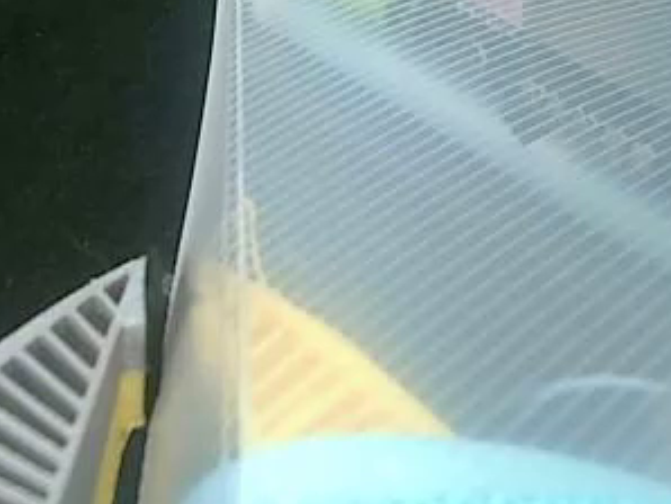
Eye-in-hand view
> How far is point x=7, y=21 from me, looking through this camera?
22.8 cm
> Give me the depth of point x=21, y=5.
22.9 cm
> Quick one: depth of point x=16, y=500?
9.2 cm
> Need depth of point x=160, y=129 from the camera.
23.4 cm
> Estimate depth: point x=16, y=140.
22.9 cm
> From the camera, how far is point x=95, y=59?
23.2 cm
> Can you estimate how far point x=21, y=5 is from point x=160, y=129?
4.3 cm
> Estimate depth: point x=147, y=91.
23.3 cm
